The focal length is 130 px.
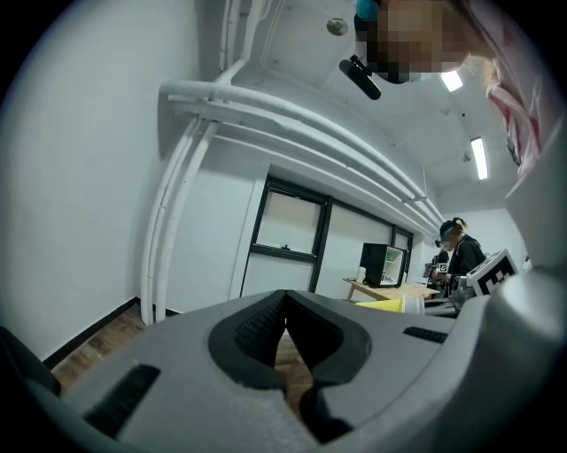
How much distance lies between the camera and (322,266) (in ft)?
5.794

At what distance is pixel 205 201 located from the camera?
113.9 cm

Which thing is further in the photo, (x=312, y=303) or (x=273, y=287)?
(x=273, y=287)

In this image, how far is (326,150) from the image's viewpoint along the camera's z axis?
46.68 inches

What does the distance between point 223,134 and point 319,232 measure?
1668 millimetres

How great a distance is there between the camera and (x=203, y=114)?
2.897 ft

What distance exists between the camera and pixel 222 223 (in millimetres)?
1178

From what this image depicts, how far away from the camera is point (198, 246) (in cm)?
110.4

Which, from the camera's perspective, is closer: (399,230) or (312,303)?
(312,303)

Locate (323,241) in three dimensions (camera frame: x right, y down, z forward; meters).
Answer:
(0.559, 0.222, 1.734)

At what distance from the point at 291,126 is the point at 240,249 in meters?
1.232

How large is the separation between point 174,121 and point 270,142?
106.5cm

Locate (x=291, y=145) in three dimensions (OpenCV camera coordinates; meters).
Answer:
(0.105, -0.856, 1.297)

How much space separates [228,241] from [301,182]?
3.628ft

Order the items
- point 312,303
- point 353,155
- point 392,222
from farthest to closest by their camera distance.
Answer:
point 392,222 > point 353,155 > point 312,303

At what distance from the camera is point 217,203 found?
1171 mm

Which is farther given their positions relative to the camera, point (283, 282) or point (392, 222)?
point (392, 222)

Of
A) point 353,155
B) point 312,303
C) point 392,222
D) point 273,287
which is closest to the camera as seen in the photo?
point 312,303

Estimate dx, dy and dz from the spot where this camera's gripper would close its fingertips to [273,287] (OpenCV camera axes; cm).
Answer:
(-11.8, 73.5, 147.4)

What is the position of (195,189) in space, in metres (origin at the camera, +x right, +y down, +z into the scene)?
(-0.822, -0.340, 1.115)

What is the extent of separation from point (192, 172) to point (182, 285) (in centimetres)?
103.4

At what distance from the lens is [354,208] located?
1.970 meters

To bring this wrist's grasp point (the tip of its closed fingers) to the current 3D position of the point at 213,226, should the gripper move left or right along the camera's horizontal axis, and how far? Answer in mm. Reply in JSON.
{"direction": "left", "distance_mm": 636}

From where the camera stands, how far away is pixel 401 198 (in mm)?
1606

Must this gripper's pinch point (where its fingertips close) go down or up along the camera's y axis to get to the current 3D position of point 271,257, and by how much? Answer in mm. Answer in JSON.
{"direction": "down", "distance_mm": 332}

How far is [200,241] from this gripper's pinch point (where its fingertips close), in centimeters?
125.8

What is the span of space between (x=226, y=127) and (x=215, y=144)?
21.5cm
